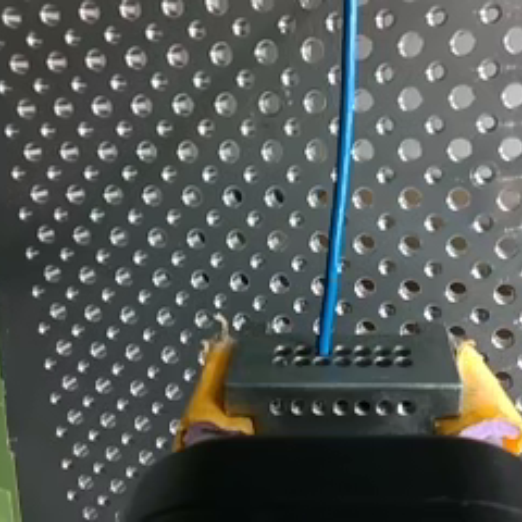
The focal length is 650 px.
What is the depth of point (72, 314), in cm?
33.5
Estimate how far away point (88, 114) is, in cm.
30.0
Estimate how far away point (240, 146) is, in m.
0.287
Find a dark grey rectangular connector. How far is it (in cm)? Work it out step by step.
Location: (375, 390)
Opposite edges: (227, 381), (460, 381)
Apparent span = 460 − 227 = 233 px
Actual span ≈ 3.9 cm
Depth = focal length × actual span / apparent span = 650 × 3.9 / 233 = 10.9 cm
